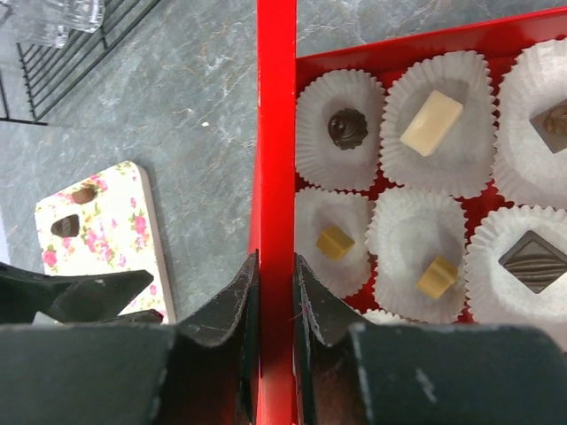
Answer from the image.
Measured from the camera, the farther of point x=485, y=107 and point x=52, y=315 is point x=52, y=315.
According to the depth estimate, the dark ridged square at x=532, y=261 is 19.5 cm from the camera.
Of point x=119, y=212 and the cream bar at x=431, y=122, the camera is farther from point x=119, y=212.
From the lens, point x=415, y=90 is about 22.6 cm away.
